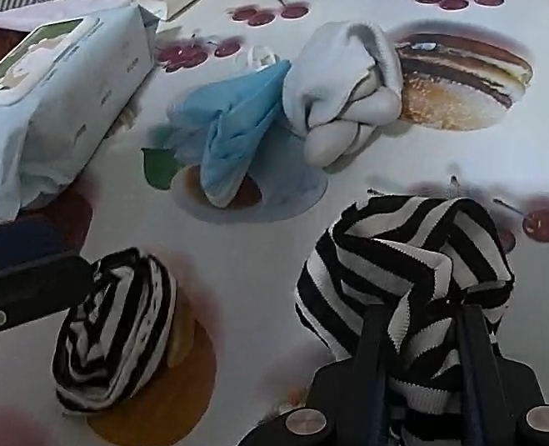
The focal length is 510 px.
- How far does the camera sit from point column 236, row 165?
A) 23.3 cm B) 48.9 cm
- A
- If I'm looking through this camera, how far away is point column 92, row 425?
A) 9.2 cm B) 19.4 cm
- B
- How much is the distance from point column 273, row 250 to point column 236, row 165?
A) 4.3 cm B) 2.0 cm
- A
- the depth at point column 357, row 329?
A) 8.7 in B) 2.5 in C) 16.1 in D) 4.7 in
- D
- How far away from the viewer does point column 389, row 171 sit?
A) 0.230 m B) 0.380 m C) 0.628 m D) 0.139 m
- A
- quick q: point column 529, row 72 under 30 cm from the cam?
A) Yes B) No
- A
